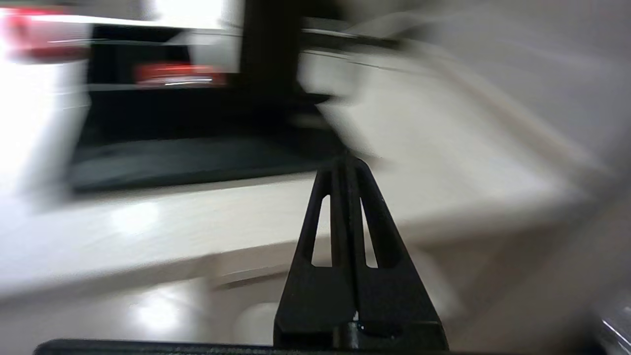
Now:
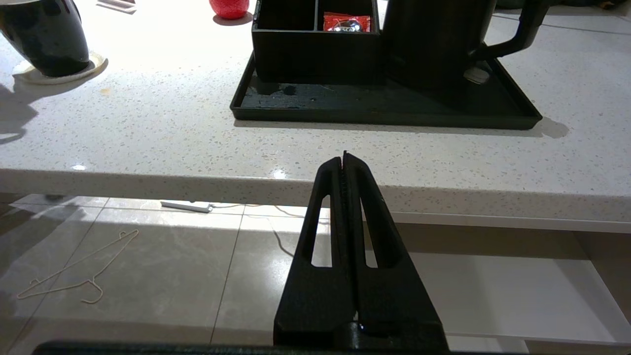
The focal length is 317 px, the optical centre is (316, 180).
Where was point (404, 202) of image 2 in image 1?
[259, 257]
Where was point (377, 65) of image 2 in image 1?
[222, 116]
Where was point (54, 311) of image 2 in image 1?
out of view
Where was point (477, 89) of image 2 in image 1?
[315, 136]
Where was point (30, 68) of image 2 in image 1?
out of view
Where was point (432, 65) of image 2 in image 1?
[273, 116]
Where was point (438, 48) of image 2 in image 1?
[276, 101]
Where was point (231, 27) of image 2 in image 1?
[44, 71]
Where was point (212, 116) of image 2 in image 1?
[24, 194]
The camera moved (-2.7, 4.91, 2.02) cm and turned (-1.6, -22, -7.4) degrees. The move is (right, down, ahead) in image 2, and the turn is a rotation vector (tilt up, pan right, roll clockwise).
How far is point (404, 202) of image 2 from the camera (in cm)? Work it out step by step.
Same point in image 1: (259, 257)
Lens distortion: small
Corrected for the turn = (259, 257) rotated by (1.6, 22, 7.4) degrees = (373, 248)
Disparity in y = 248 − 202 = 46 px
Pixels from centre = 248 − 180 = 68 px
Depth = (focal length × move down − pixels from centre × move ahead) ÷ disparity = (317 × 4.91 − 68 × 2.02) ÷ 46 = (1556.47 − 137.36) ÷ 46 = 1419.11 ÷ 46 = 30.9 cm
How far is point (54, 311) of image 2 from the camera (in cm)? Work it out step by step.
Same point in image 1: out of view, so can't triangulate
Depth ≈ 107.7 cm
